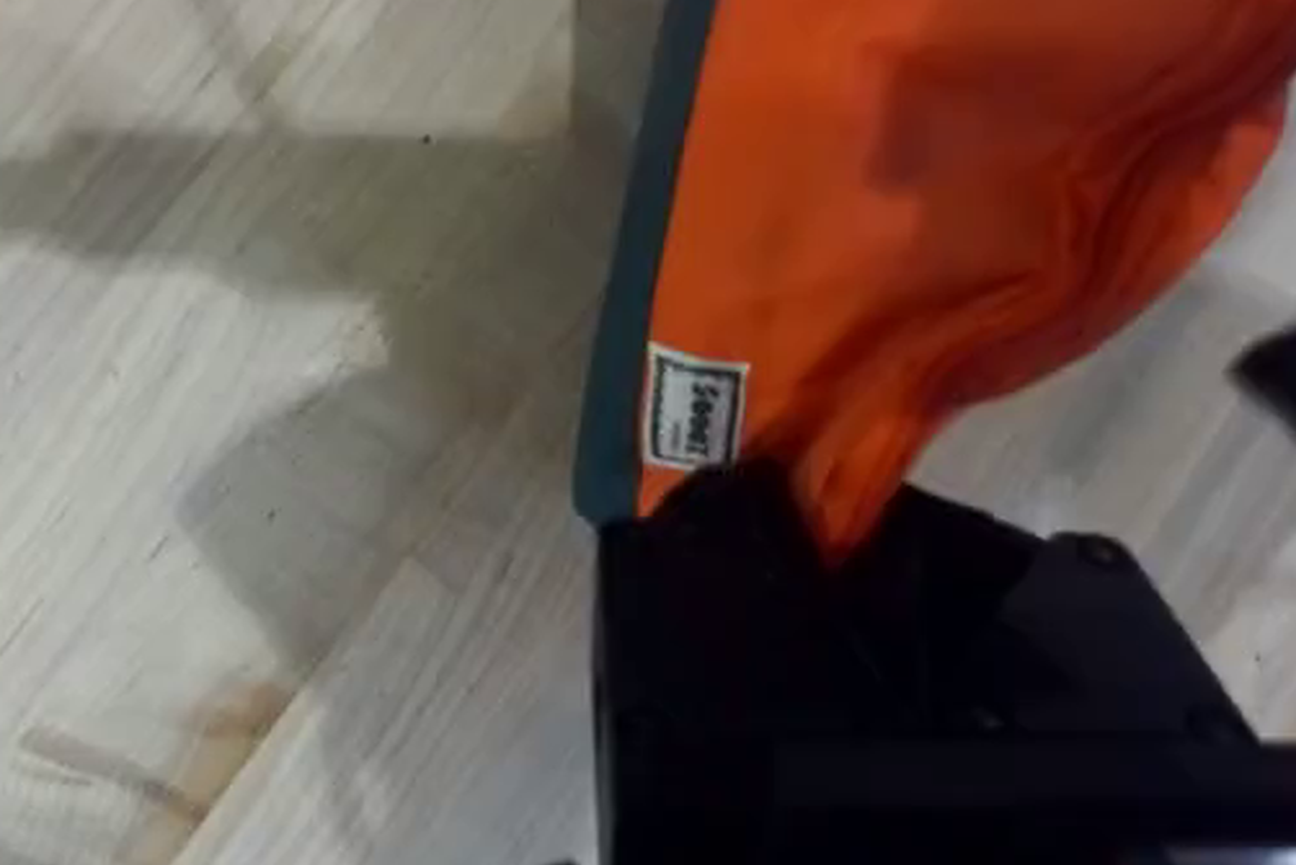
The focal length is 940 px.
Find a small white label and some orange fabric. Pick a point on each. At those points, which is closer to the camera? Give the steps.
Small white label: pixel (698, 388), depth ≈ 17.1 cm
Orange fabric: pixel (946, 179), depth ≈ 14.7 cm
Compare the depths: 14.7 < 17.1
Closer to the camera: orange fabric
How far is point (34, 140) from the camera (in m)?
0.205
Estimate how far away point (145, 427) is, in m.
0.217
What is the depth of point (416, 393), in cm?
23.3
